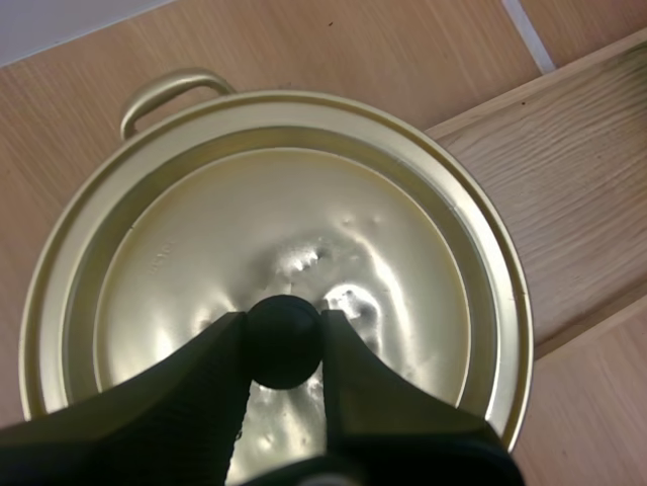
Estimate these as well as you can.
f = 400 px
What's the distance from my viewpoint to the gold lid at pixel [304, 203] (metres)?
About 0.150m.
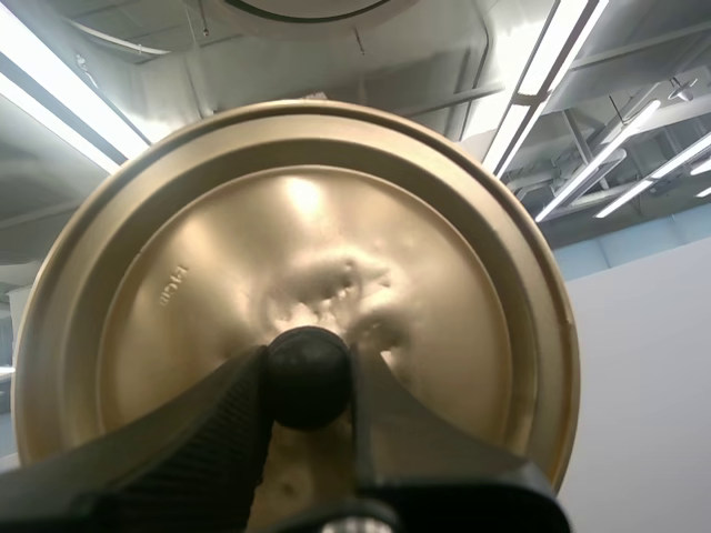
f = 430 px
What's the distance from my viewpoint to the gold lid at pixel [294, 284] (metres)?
About 0.143m.
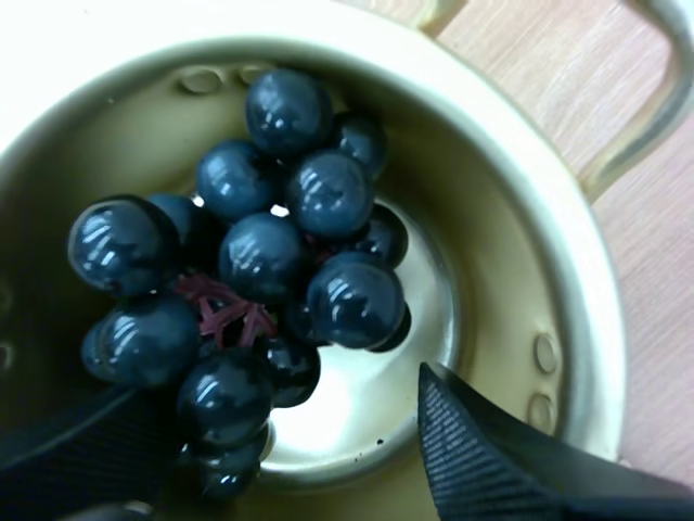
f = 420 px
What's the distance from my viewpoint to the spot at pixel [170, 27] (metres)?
About 0.091m.
